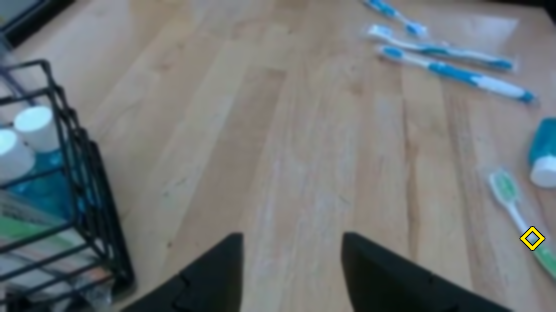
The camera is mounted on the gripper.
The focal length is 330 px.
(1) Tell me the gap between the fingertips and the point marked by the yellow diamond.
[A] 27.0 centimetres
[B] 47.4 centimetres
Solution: [A] 27.0 centimetres
